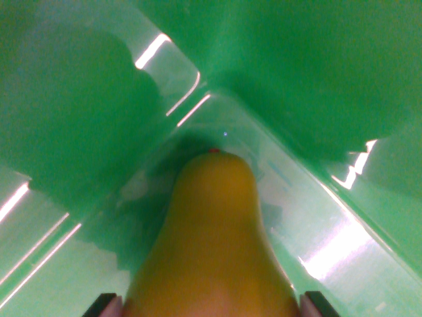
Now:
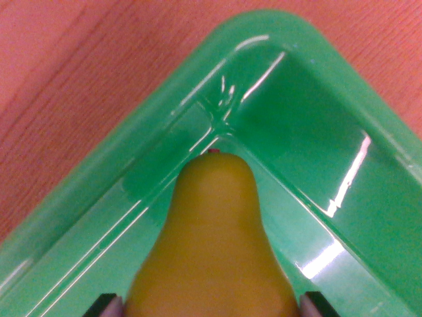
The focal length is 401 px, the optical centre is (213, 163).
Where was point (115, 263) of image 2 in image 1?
[57, 283]
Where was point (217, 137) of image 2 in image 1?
[209, 94]
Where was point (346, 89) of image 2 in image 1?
out of view
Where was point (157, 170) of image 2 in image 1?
[119, 144]
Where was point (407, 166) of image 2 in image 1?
out of view
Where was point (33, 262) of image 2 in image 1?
out of view
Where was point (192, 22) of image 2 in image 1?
out of view
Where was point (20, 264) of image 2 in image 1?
out of view
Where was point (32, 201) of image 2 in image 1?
out of view
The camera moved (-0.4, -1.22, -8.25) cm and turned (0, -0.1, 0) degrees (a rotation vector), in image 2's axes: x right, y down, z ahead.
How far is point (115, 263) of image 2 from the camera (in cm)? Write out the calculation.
Same point in image 1: (57, 283)
Lens distortion: small
With the camera's turn undone = (57, 283) rotated by (0, 0.1, 0) degrees = (58, 283)
Shift in x = 58 − 115 = -57 px
Pixels from centre = 58 − 213 = -155 px
Depth = (focal length × move right − pixels from centre × move ahead) / shift = (401 × (-0.4) − (-155) × (-8.25)) / (-57) = (-160.4 − 1278.75) / (-57) = -1439.15 / (-57) = 25.2 cm
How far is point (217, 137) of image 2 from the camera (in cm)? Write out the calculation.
Same point in image 1: (209, 94)
Lens distortion: small
With the camera's turn undone = (209, 94) rotated by (0, 0.1, 0) degrees = (210, 94)
Shift in y = 94 − 137 = -43 px
Pixels from centre = 94 − 163 = -69 px
Depth = (focal length × move down − pixels from centre × move ahead) / shift = (401 × (-1.22) − (-69) × (-8.25)) / (-43) = (-489.22 − 569.25) / (-43) = -1058.47 / (-43) = 24.6 cm
